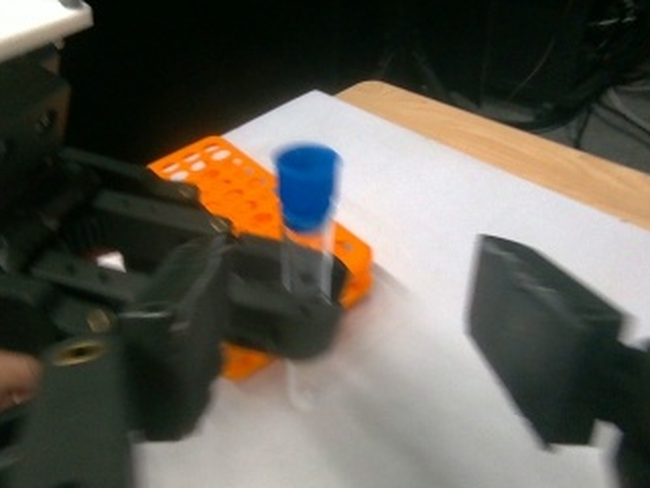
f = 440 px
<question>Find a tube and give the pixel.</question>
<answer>(309, 222)</answer>
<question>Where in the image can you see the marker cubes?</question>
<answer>no marker cubes in view</answer>
